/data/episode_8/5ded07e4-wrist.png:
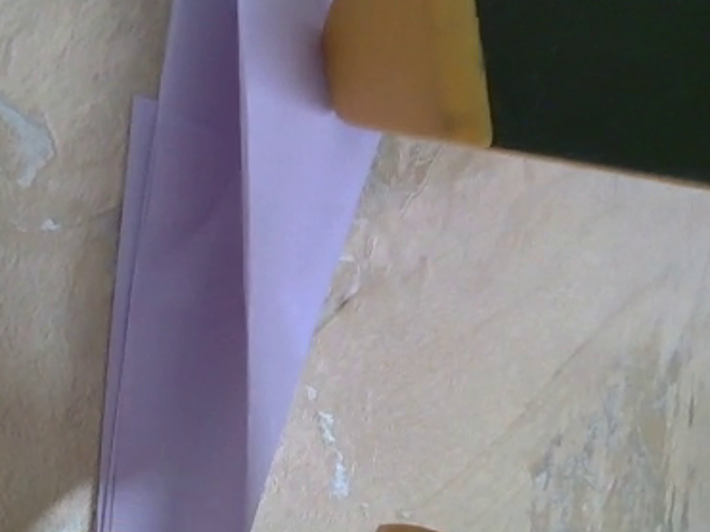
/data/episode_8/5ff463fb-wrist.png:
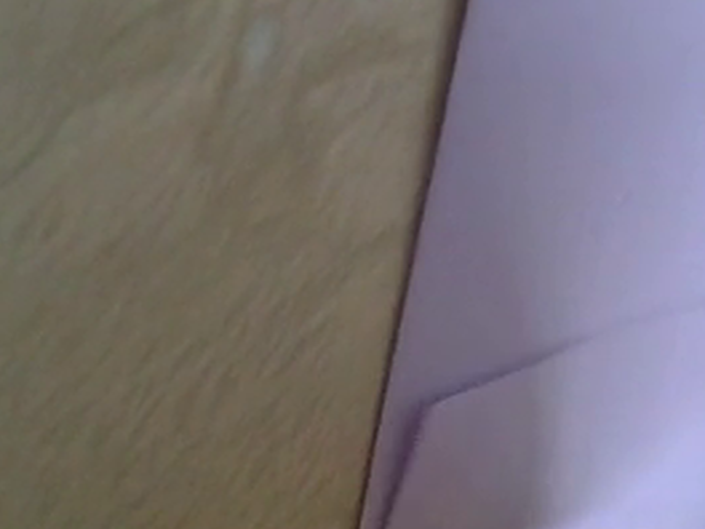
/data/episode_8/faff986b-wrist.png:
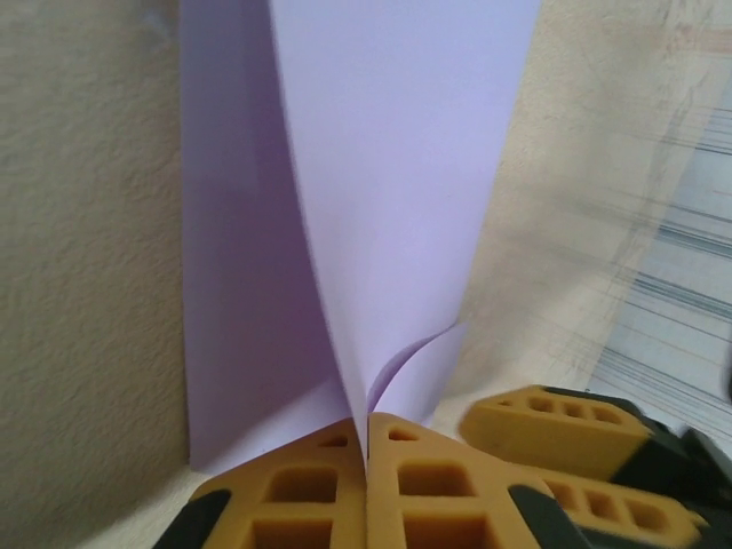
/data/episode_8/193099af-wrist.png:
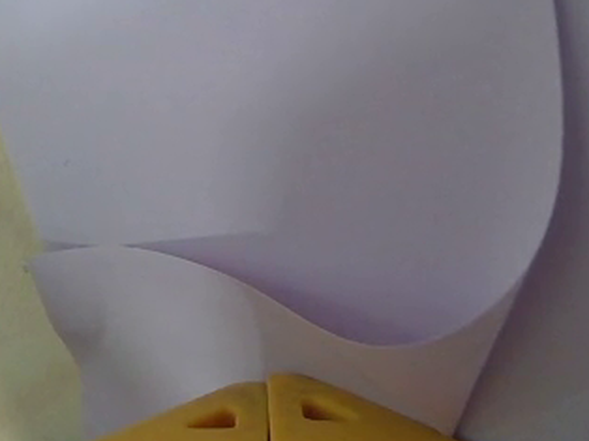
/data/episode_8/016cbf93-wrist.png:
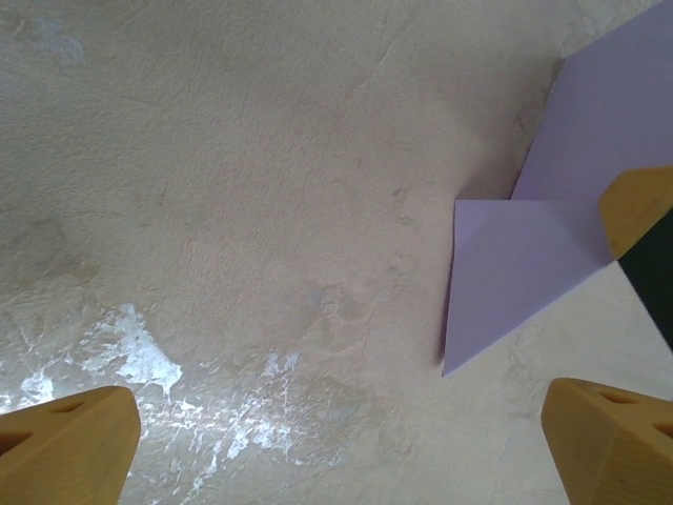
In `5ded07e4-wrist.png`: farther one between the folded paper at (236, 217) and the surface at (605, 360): the surface at (605, 360)
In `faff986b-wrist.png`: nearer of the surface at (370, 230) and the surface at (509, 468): the surface at (509, 468)
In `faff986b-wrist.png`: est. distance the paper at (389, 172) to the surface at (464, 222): 4.5 cm
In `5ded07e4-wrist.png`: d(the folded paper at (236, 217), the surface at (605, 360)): 14.8 cm
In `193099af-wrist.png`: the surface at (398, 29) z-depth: 6.3 cm
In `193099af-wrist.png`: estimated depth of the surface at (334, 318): 8.6 cm
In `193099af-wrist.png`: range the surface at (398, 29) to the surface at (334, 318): 3.7 cm
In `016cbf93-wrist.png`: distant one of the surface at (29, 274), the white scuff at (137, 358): the white scuff at (137, 358)
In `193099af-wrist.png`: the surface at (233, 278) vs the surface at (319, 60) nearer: the surface at (319, 60)
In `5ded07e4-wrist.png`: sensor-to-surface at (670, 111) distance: 7.1 cm
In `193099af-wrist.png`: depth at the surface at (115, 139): 10.2 cm
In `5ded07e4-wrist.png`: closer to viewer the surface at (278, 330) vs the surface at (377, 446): the surface at (278, 330)
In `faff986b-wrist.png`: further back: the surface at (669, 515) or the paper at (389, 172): the surface at (669, 515)
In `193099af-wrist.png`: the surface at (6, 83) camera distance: 11.8 cm
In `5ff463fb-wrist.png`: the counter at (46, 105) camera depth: 5.4 cm
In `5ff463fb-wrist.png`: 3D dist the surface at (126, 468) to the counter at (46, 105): 2.4 cm
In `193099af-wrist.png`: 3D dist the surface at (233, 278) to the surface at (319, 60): 3.6 cm
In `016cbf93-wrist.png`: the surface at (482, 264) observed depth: 20.2 cm
